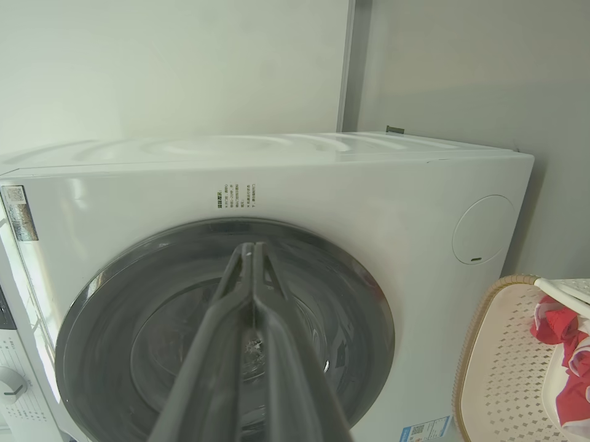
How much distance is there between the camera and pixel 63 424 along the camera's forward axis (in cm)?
45.0

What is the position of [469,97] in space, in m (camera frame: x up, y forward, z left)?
(0.239, 0.632, -0.336)

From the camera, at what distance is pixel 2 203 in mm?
337

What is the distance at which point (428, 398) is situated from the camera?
57.7 centimetres

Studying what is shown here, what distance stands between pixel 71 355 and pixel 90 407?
4.00 inches

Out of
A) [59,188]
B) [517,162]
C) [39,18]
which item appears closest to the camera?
[59,188]

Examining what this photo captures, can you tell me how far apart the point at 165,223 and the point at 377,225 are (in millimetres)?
285

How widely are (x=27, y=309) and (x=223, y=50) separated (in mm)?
832

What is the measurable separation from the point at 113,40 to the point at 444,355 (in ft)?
3.628

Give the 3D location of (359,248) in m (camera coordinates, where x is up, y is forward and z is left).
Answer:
(-0.040, 0.439, -0.090)

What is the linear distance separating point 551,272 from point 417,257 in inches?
7.82

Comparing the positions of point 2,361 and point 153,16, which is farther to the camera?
point 153,16

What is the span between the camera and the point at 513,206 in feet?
1.597

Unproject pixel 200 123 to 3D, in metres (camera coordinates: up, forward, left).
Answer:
(0.310, 0.963, 0.302)

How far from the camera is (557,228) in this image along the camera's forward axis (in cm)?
46.4

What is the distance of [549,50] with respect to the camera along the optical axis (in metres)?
0.476

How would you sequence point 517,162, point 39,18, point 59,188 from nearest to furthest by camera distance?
1. point 59,188
2. point 517,162
3. point 39,18

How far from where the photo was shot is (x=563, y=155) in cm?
45.9

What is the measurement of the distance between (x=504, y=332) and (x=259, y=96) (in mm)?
878

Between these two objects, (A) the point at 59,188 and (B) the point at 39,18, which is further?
(B) the point at 39,18

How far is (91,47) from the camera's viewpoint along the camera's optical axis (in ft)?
2.663

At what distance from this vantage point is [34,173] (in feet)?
1.120

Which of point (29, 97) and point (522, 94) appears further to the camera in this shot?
point (29, 97)
